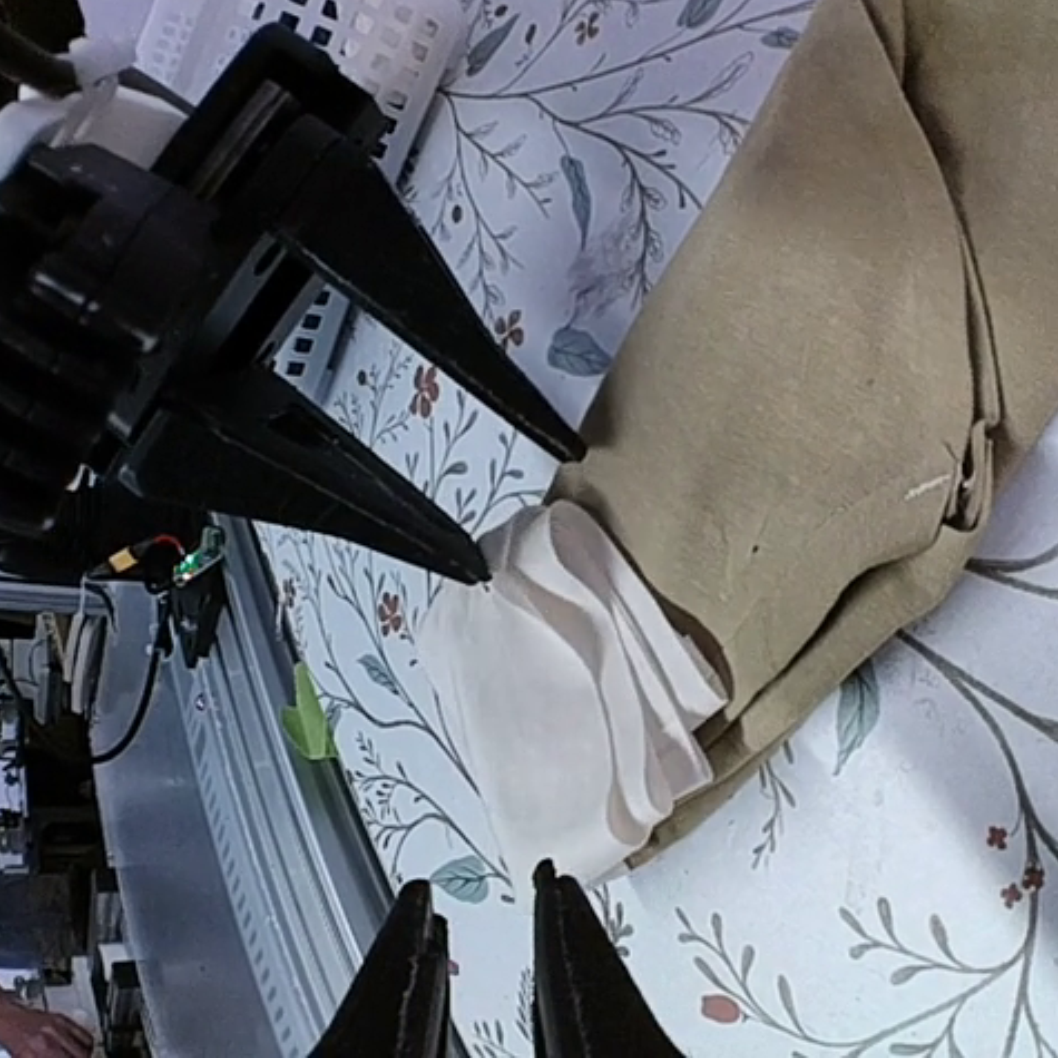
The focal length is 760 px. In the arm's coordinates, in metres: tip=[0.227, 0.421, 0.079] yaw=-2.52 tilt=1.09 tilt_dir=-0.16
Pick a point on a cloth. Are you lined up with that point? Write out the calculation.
Cloth: at (892, 290)
Going straight down, the gripper lands at: (775, 828)
Offset right in the picture: about 0.043 m
Offset up in the picture: about 0.092 m
Picture right, in the arm's axes = (cos(yaw), sin(yaw)) = (cos(-2.52), sin(-2.52)) = (-0.813, -0.582)
Picture up, in the arm's axes = (-sin(yaw), cos(yaw)) = (0.582, -0.813)
Move = offset right * picture right + offset up * picture up = 0.043 * (-0.813, -0.582) + 0.092 * (0.582, -0.813) = (0.019, -0.100) m
Goal = tip + move = (0.227, 0.421) + (0.019, -0.100) = (0.246, 0.321) m
Distance to move = sqrt(0.019^2 + (-0.100)^2) = 0.102 m
Lined up (within 0.02 m)? 0.102 >= 0.02, so no
